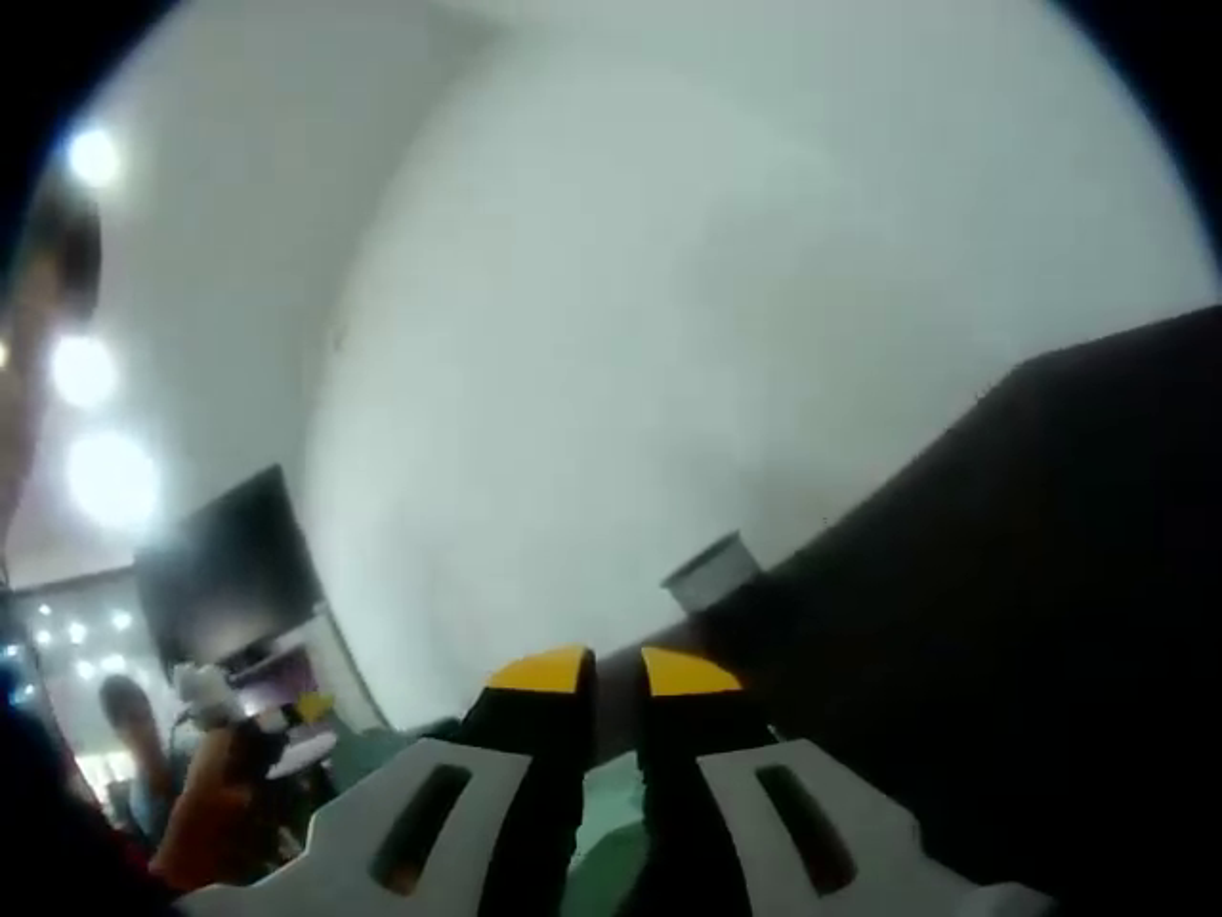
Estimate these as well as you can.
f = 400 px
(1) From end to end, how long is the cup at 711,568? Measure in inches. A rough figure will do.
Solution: 3 in
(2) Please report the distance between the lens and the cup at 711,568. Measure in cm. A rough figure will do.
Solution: 33 cm
